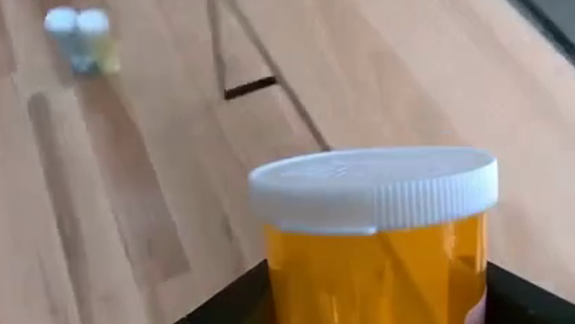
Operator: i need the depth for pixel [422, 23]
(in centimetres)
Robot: 33.3
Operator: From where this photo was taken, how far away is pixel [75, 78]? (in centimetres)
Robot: 49.4
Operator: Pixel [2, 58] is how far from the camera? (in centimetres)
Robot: 50.6
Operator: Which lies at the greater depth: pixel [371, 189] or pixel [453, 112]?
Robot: pixel [453, 112]
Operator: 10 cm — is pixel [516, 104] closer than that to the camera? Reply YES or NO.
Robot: NO
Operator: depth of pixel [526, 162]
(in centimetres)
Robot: 27.2
